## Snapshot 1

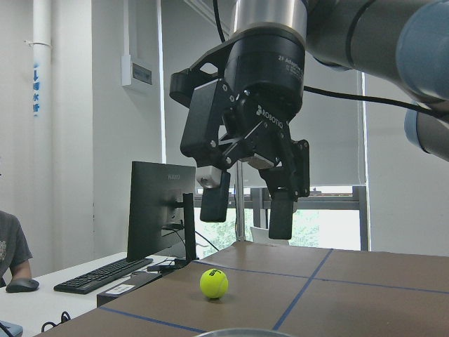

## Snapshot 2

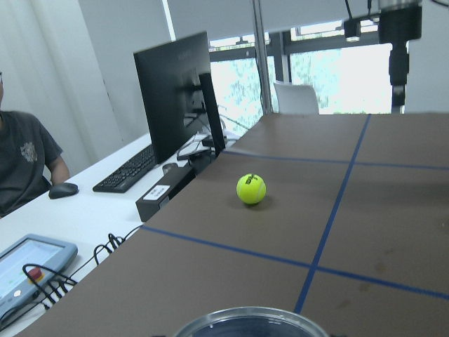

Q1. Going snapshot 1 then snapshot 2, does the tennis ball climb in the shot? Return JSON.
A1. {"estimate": "yes"}

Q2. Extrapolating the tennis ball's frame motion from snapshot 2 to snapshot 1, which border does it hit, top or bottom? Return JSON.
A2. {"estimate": "bottom"}

